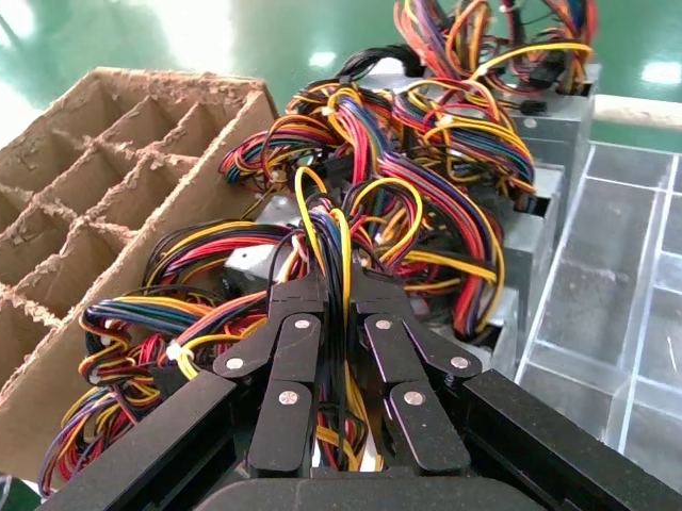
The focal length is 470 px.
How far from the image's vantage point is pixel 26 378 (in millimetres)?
273

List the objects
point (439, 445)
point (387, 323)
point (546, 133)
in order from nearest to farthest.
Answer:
point (439, 445) → point (387, 323) → point (546, 133)

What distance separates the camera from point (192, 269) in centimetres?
33.0

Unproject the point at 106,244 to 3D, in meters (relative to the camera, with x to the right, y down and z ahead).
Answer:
(-0.205, -0.010, 0.388)

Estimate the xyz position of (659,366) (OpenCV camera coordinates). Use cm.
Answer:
(25.2, 8.9, 38.8)

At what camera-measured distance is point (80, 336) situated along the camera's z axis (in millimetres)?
300

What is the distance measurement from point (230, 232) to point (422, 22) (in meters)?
0.24

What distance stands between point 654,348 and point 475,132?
0.26 metres

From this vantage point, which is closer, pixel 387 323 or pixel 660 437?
pixel 387 323

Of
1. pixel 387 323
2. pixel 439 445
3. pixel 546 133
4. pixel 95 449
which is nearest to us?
pixel 439 445

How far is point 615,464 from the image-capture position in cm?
7.9

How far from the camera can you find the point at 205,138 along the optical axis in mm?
466

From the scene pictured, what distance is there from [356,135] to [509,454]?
222 millimetres

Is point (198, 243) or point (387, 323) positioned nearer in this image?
point (387, 323)

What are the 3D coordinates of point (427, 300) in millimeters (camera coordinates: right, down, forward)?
(50, 27, 277)

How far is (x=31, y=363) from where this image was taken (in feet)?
0.91

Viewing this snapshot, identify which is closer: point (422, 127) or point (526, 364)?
point (422, 127)

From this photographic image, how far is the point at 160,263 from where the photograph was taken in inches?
12.64

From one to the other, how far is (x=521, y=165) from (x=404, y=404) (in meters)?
0.23

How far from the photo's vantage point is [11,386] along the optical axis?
0.27 meters

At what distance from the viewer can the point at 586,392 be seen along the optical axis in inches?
15.06

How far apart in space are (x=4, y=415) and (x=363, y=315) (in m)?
0.27

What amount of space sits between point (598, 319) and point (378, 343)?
37.8cm
